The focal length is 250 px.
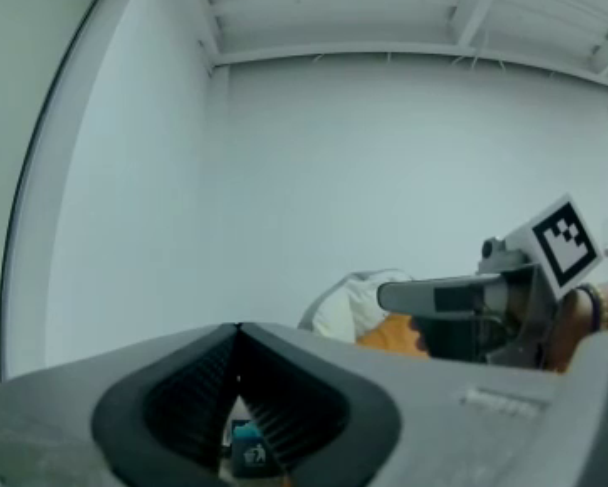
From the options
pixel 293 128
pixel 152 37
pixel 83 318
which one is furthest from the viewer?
pixel 293 128

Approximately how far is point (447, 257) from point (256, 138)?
59.17 inches

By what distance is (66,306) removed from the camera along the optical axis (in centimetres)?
50.4

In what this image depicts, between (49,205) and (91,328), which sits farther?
(91,328)

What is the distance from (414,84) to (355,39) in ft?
1.908

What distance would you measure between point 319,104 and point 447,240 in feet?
4.177

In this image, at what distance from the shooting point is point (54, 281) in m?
0.462

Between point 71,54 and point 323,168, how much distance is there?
153.1cm

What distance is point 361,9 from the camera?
4.748ft

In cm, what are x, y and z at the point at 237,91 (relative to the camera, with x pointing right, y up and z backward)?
(-46.8, 117.9, -169.1)

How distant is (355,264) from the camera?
1.609 m

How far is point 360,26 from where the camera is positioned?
5.243ft

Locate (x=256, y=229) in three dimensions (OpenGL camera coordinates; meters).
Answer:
(-0.296, 0.086, -1.587)

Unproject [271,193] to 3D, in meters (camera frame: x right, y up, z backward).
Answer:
(-0.204, 0.318, -1.619)

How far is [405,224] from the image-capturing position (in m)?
1.658

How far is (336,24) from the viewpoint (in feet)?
5.152

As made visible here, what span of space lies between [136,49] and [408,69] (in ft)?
6.587

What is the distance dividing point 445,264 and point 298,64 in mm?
1805

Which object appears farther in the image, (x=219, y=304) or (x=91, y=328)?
(x=219, y=304)

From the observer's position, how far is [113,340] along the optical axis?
2.325ft

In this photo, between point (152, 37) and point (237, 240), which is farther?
point (237, 240)

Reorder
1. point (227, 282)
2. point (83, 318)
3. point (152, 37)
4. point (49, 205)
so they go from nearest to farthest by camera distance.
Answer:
point (49, 205) < point (83, 318) < point (152, 37) < point (227, 282)

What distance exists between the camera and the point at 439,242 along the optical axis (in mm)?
1660
